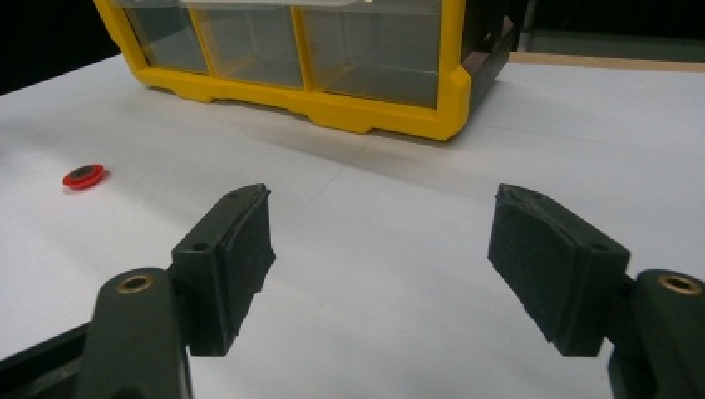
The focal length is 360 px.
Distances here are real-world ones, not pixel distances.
Distance (pixel column 379, row 183, pixel column 657, row 241)	15.0 centimeters.
pixel column 589, row 97 farther than pixel column 544, row 303 by	21.7 centimeters.
depth at pixel column 406, row 369	14.3 centimeters.
estimated 3D distance, pixel column 584, row 64 to pixel column 631, row 346	38.2 centimeters.
pixel column 544, row 303 / pixel column 589, row 97 distance	28.9 centimeters.
pixel column 657, row 241 depth from viewpoint	17.6 centimeters.
pixel column 379, row 183 depth from viewpoint	24.0 centimeters.
